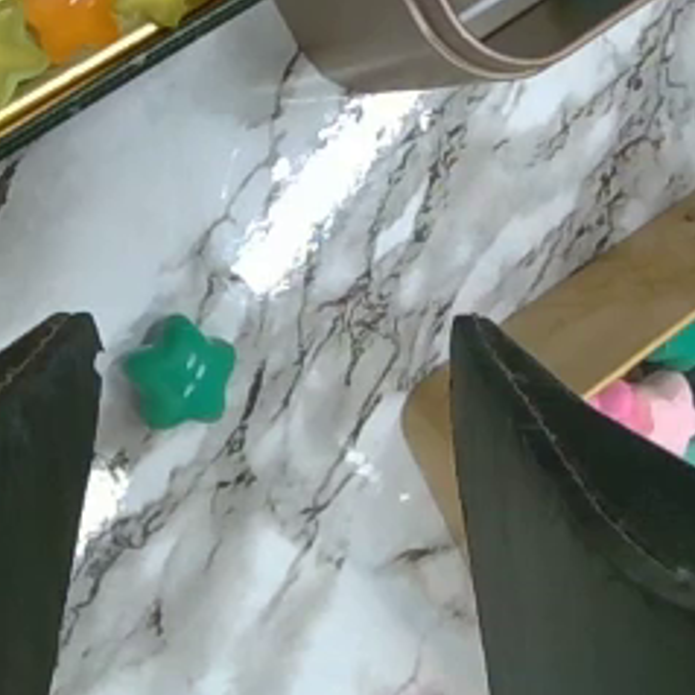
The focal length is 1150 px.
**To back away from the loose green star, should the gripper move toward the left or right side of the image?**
right

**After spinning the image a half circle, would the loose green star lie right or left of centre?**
right

